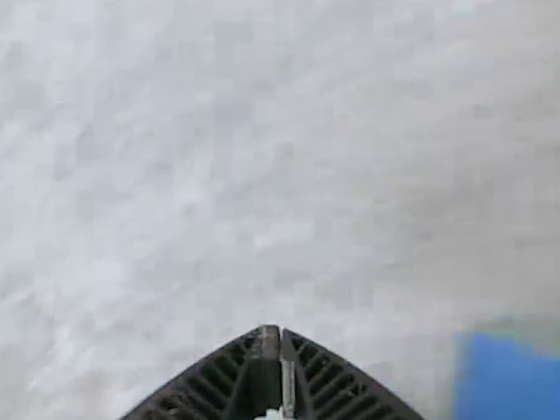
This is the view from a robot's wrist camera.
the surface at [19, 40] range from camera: 0.185 meters
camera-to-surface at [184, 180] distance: 0.188 meters
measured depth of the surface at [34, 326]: 0.190 meters
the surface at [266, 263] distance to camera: 0.191 meters
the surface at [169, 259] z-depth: 0.190 meters
